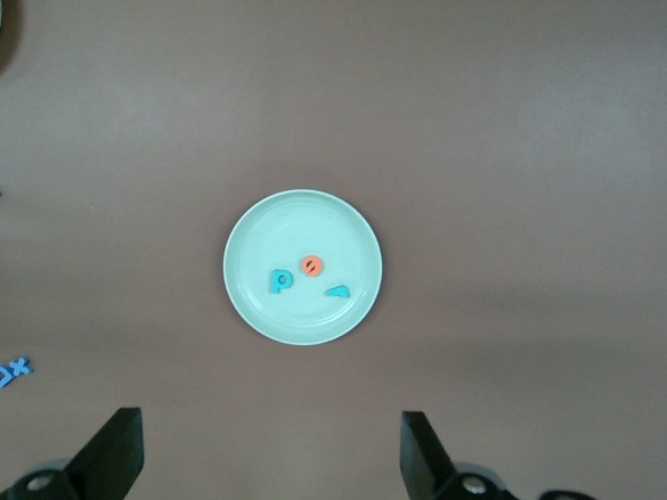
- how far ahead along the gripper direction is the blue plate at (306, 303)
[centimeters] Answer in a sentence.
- To be level with the blue plate at (306, 303), the gripper must still advance 41 cm.
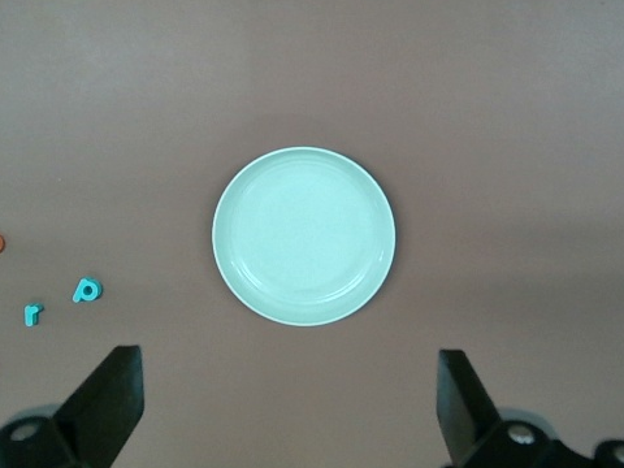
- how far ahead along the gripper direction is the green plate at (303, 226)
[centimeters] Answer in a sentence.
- To be level with the green plate at (303, 226), the gripper must still advance 40 cm.
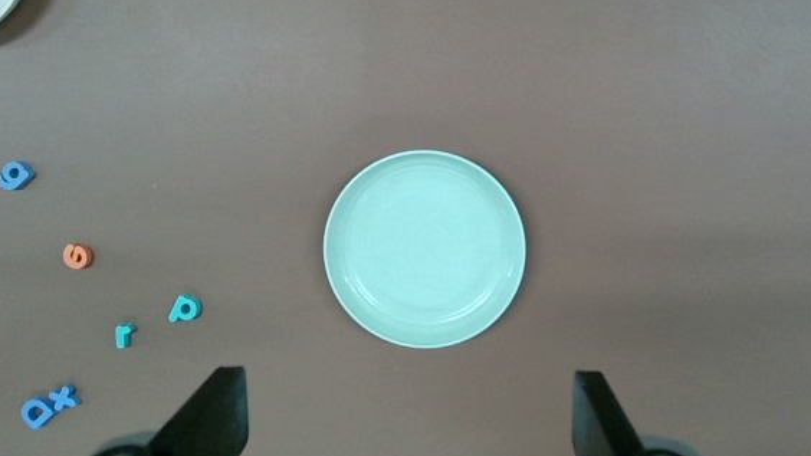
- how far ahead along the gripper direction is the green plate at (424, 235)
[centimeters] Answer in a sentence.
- To be level with the green plate at (424, 235), the gripper must still advance 40 cm.
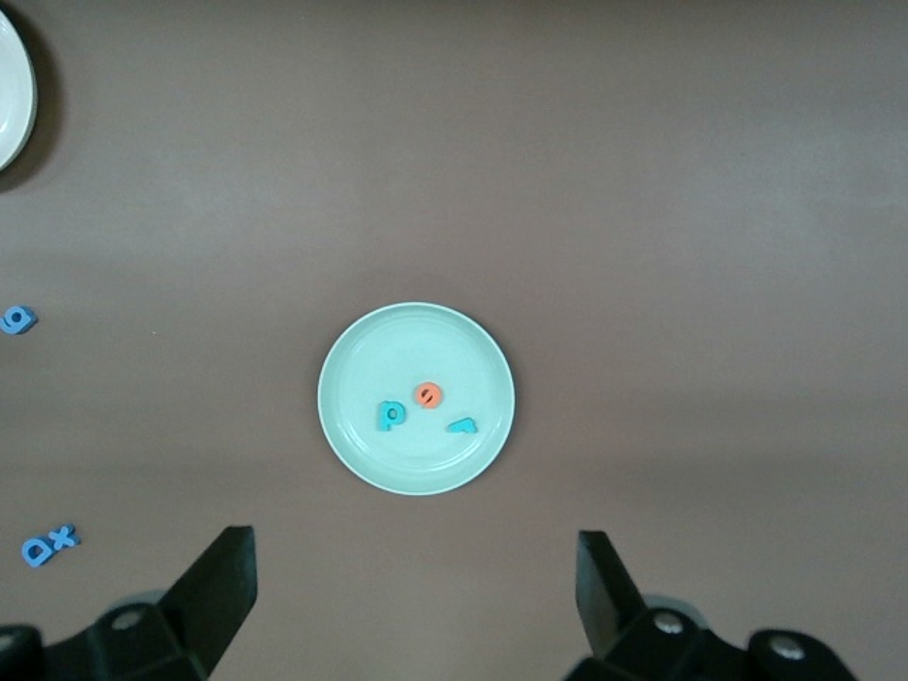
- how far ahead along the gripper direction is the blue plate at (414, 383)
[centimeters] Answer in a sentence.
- To be level with the blue plate at (414, 383), the gripper must still advance 40 cm.
